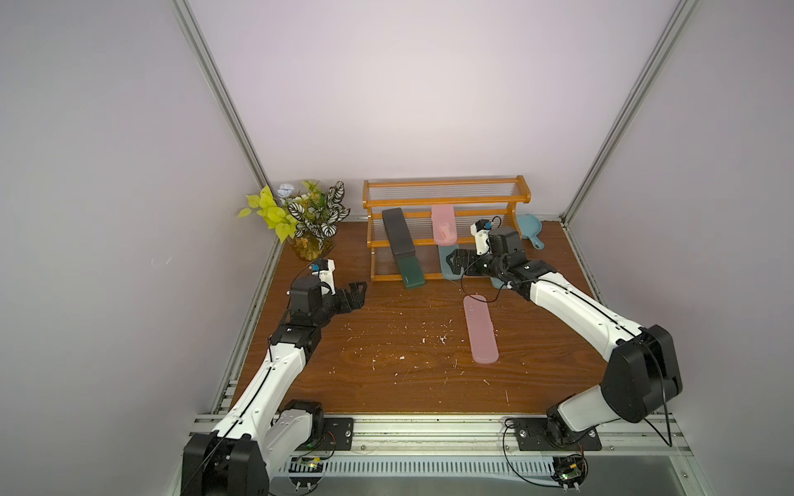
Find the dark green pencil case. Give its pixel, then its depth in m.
(412, 274), 1.030 m
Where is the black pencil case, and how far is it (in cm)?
(402, 244), 94.2 cm
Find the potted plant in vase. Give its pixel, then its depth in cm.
(305, 219), 88.0 cm
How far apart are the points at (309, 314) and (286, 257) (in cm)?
56.8
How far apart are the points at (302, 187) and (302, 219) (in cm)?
17.3
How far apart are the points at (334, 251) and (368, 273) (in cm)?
19.9
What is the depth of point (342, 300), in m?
0.74
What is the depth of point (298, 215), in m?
0.89
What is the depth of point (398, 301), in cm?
99.4
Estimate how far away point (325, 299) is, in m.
0.72
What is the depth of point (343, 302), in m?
0.74
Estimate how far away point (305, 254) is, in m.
1.10
